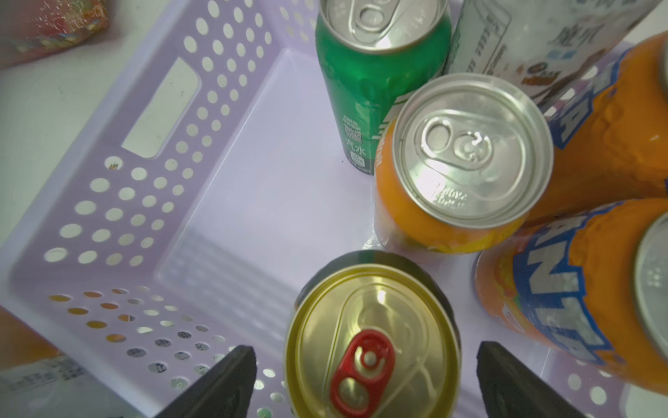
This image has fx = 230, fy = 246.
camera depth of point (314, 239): 0.20 m.
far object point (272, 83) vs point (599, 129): Point (272, 83).
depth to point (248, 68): 0.22 m.
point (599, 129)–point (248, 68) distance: 0.25 m.
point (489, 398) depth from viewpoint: 0.08 m.
